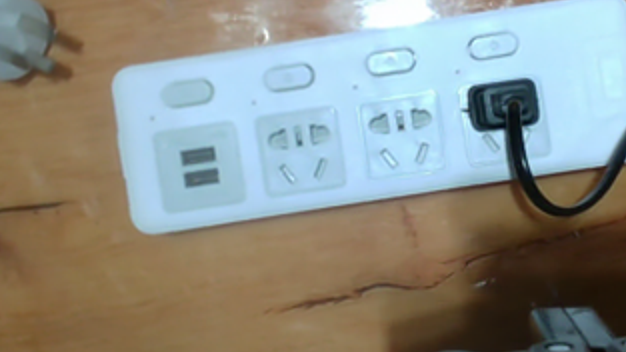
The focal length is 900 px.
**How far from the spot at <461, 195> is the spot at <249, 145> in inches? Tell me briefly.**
Just about 3.7 in.

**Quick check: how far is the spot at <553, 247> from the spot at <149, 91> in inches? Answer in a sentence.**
The distance is about 7.2 in.

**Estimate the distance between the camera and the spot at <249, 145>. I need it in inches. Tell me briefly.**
14.6 in or so.

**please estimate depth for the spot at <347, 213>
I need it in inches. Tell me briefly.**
Depth: 15.7 in.

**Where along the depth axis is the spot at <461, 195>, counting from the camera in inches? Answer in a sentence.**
It's about 15.4 in away.

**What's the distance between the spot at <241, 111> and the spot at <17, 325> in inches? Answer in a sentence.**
It's about 5.7 in.

